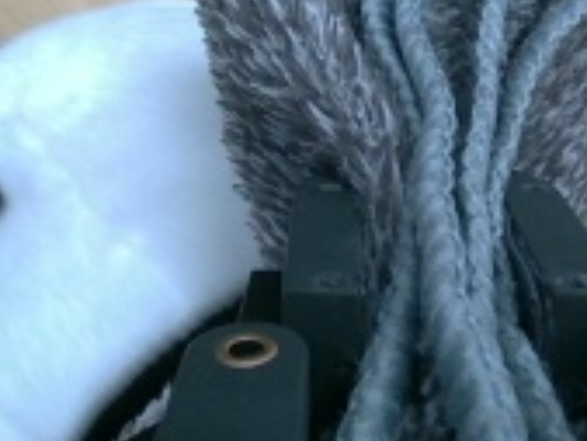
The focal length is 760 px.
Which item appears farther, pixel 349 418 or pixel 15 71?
pixel 15 71

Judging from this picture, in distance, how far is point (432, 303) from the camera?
0.260 ft

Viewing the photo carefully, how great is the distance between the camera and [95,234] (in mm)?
168

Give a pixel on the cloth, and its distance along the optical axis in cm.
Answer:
(442, 32), 11.0 cm

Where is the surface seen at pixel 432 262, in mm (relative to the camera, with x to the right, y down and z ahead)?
(15, 5, 82)

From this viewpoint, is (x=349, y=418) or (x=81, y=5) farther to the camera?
(x=81, y=5)

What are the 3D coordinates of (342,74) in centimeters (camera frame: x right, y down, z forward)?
(0.7, -2.0, 10.0)

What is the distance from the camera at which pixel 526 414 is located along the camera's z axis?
7.3cm

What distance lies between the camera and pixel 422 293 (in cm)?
8.2

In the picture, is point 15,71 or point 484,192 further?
point 15,71

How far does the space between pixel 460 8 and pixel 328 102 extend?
0.030 meters

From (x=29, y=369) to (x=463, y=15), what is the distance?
11.3 cm

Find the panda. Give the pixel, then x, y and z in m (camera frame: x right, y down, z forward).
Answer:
(78,223), at (-0.046, 0.001, 0.169)

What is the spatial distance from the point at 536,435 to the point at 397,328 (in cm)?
1.8

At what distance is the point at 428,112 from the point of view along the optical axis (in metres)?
0.094

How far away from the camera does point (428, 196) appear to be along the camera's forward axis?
8.7 cm

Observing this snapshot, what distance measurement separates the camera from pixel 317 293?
7.7 cm

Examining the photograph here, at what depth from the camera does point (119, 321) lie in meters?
0.160
